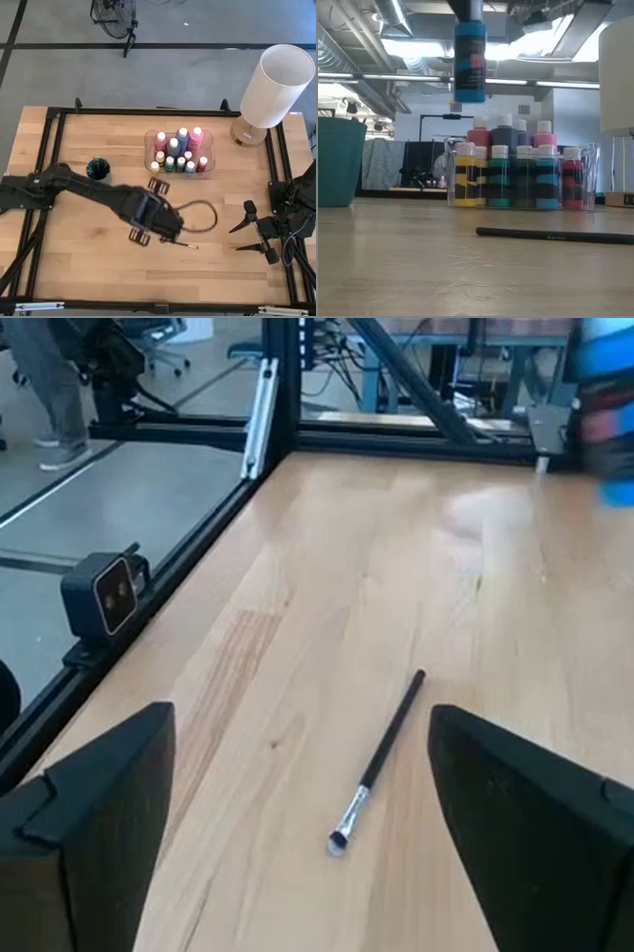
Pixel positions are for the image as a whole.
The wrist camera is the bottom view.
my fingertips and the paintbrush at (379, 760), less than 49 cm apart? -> Yep.
